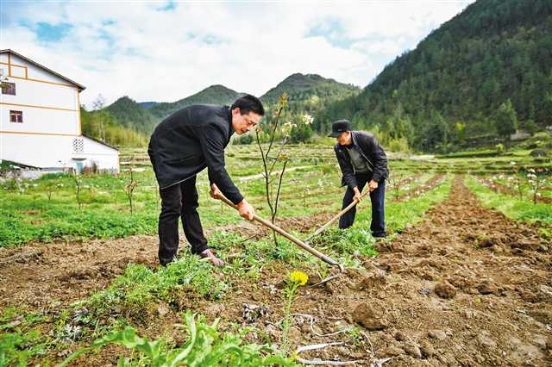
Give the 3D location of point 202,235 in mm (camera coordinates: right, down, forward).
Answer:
(-930, 658, 3797)

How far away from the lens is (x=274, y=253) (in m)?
3.99

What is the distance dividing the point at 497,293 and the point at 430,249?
1.56 meters

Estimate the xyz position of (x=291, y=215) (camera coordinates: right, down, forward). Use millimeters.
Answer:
(433, 927, 8633)

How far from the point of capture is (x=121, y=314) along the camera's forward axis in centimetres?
237

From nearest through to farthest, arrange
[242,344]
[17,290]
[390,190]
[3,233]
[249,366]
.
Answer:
[249,366], [242,344], [17,290], [3,233], [390,190]

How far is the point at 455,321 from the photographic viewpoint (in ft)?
8.09

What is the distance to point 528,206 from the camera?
8.20 meters

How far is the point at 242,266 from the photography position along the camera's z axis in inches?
142

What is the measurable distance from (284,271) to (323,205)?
836 centimetres

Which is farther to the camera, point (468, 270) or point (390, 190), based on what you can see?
point (390, 190)

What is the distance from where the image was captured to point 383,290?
118 inches

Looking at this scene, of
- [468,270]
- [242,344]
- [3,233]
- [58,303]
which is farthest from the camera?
[3,233]

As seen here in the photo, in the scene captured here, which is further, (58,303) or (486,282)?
(486,282)

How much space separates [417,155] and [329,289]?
73.9 metres

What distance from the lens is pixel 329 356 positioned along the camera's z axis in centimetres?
204

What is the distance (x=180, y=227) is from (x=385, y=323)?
17.3 feet

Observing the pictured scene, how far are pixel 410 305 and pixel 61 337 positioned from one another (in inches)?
110

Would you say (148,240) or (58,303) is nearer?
(58,303)

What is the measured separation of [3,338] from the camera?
1902 mm

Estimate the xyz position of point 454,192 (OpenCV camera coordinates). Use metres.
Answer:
(9.23, 0.47, 15.60)

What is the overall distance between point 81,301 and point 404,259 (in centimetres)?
377

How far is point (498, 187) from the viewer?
16844 millimetres
